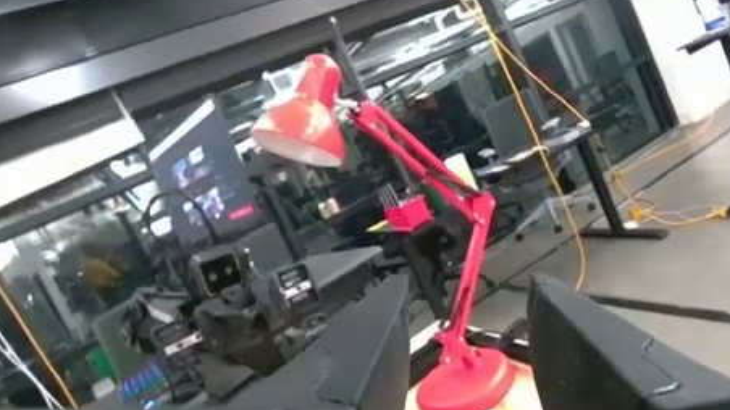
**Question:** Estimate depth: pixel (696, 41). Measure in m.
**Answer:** Measured from the camera, pixel (696, 41) is 2.86 m away.

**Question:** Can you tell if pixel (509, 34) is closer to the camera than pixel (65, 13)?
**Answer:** No.

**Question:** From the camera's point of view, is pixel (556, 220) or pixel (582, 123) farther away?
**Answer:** In this photo, of pixel (582, 123) and pixel (556, 220), the more distant one is pixel (556, 220).

